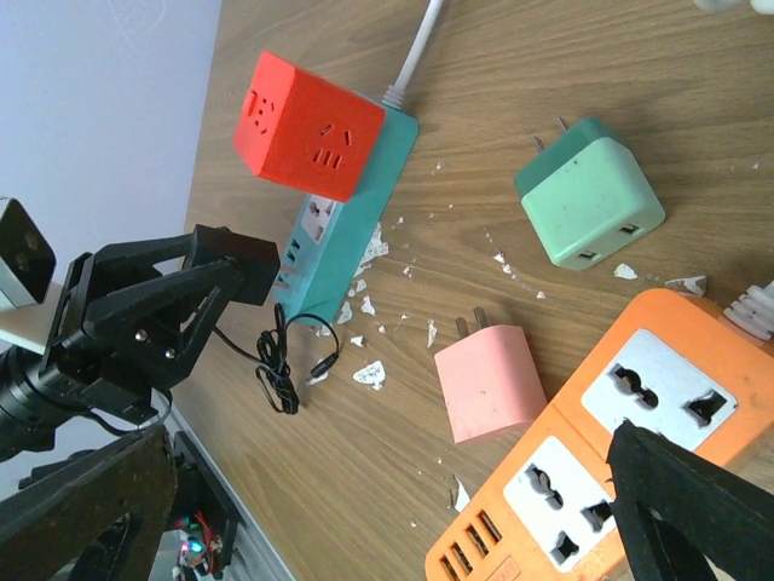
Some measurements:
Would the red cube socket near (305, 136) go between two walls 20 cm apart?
Yes.
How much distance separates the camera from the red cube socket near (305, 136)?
24.9 cm.
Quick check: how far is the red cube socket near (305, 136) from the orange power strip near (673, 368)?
19.9 cm.
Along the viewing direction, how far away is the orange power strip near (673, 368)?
14.0 cm.
